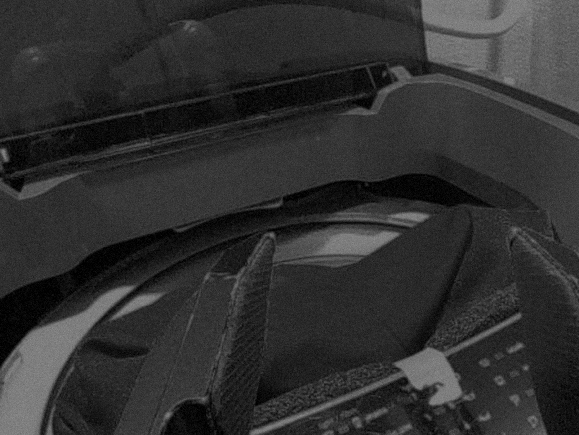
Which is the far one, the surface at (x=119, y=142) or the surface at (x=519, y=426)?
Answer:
the surface at (x=119, y=142)
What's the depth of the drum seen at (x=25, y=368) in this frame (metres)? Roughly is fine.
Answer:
0.38 metres
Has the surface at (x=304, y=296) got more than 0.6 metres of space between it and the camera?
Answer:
no
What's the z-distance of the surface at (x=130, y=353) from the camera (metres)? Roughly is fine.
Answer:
0.31 metres
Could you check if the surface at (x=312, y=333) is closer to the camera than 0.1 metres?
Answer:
no
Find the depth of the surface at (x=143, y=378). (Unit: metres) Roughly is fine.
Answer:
0.08 metres
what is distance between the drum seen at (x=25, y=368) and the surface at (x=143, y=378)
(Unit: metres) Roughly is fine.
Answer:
0.36 metres
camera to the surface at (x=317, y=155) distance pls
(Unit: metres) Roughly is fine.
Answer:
0.46 metres
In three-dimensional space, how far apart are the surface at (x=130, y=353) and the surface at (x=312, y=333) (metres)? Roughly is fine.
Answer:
0.10 metres
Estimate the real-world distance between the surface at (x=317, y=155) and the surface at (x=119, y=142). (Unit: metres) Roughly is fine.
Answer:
0.16 metres
